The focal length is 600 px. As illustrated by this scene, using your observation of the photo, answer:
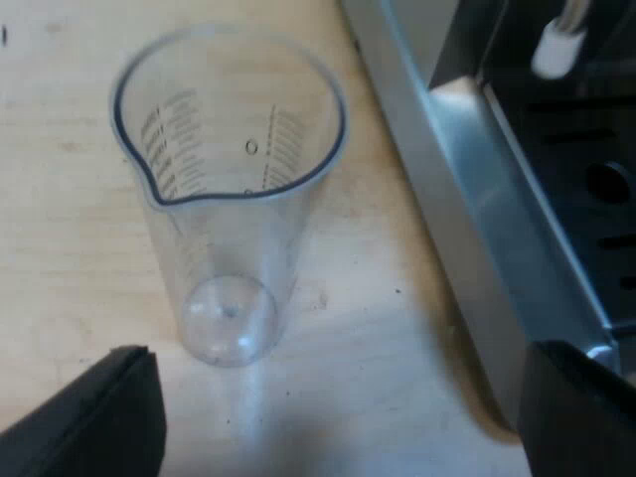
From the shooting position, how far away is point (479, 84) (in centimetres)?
23.5

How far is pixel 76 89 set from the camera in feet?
0.906

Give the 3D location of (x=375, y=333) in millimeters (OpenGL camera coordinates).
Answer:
(19, -32, -238)

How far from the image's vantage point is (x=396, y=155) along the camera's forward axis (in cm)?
28.6

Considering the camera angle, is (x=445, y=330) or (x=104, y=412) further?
(x=445, y=330)

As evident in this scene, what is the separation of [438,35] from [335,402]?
0.140 metres

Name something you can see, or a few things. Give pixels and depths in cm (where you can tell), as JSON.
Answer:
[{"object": "espresso machine", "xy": [478, 220], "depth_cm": 20.9}, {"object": "measuring glass", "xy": [234, 199]}, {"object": "table", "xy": [61, 248], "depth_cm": 23.6}]

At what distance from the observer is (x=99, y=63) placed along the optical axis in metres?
0.287

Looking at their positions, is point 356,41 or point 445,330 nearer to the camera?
point 445,330

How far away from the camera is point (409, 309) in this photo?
0.246 m

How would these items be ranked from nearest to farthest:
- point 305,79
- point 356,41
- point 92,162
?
point 305,79 → point 92,162 → point 356,41

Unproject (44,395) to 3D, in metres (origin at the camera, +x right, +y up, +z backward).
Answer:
(-0.097, -0.049, -0.208)

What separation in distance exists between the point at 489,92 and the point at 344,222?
7.9 cm

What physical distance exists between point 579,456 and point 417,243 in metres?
0.169

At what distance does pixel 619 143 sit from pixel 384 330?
0.375 ft

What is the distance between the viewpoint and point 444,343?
0.789ft

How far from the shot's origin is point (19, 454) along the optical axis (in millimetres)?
77

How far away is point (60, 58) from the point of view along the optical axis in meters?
0.285
